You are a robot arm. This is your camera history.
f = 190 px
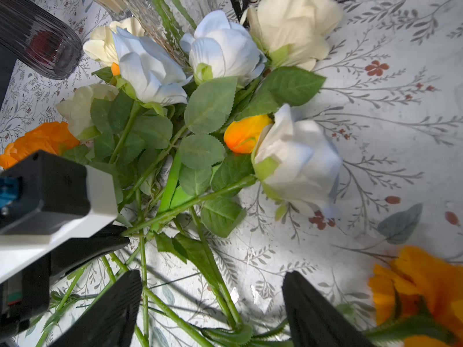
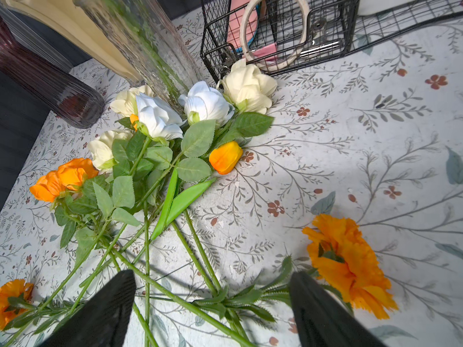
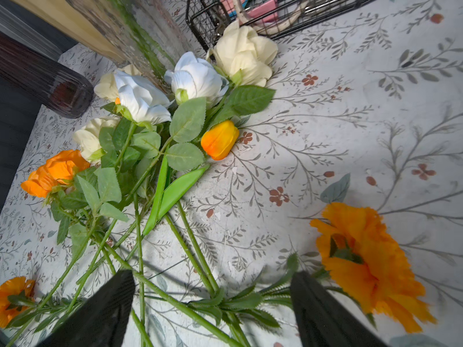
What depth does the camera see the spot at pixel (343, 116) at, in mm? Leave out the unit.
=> 202
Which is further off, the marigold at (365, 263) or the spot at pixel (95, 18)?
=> spot at pixel (95, 18)
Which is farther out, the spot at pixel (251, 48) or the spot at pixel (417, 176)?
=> spot at pixel (251, 48)
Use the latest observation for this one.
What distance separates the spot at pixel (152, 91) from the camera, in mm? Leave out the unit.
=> 213
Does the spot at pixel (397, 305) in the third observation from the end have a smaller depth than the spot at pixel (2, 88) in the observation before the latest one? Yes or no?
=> yes
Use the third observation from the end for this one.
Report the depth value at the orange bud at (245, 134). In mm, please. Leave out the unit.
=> 172
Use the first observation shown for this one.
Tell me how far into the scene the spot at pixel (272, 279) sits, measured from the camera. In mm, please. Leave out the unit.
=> 175
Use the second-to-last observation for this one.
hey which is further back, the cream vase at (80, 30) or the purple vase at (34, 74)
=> purple vase
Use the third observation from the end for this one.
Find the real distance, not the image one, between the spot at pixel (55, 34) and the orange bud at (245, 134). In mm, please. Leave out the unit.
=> 396
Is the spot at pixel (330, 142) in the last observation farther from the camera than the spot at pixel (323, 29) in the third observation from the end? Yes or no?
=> yes
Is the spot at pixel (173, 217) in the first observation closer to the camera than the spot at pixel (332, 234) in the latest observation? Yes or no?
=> no
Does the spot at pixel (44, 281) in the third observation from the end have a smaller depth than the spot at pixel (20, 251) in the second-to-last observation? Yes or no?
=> yes
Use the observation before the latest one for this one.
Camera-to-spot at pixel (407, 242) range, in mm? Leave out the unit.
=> 189
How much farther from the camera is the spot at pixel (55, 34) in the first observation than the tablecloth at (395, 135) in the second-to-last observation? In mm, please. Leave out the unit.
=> 84
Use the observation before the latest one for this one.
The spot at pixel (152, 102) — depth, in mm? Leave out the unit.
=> 240
